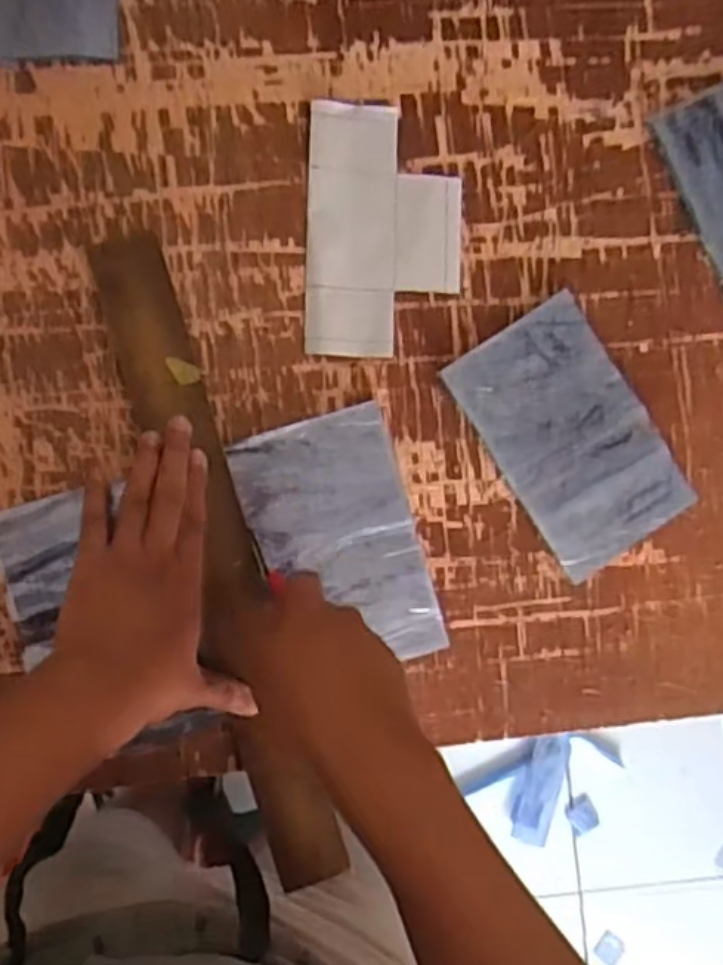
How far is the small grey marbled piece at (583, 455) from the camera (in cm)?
56.9
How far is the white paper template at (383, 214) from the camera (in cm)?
56.2
